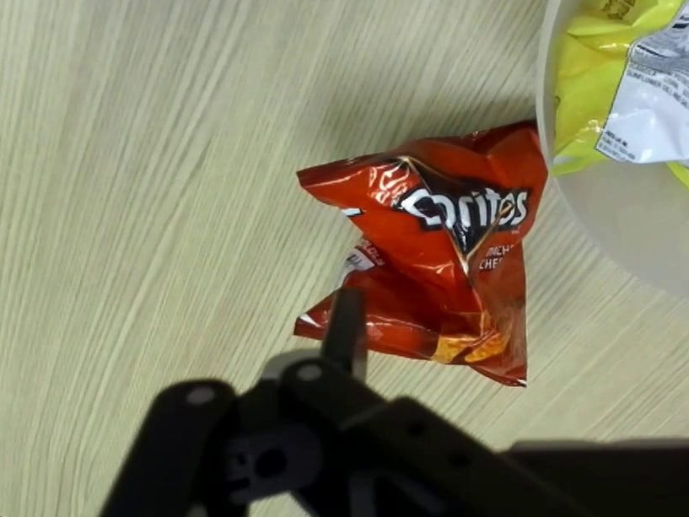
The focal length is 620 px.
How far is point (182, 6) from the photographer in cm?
30.0

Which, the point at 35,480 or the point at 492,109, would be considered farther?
the point at 35,480

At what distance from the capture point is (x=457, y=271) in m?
0.273

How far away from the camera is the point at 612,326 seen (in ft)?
1.192

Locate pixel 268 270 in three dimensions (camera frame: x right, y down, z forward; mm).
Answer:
(-45, 7, 380)

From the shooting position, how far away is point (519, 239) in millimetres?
300

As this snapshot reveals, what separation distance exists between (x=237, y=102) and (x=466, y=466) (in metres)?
0.271

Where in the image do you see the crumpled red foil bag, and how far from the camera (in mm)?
(453, 260), 273 mm

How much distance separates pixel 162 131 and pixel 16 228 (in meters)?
0.122

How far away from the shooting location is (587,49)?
221 millimetres

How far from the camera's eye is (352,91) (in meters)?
0.308

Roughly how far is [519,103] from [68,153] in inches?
9.57

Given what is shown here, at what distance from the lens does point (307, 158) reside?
33.3 cm

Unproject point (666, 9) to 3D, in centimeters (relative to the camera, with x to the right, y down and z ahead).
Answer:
(11.4, -8.9, 20.7)

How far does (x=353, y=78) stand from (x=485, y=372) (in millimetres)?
164

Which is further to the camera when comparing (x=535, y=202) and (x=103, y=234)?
(x=103, y=234)

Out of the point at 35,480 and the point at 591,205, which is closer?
the point at 591,205

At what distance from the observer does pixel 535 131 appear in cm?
29.1
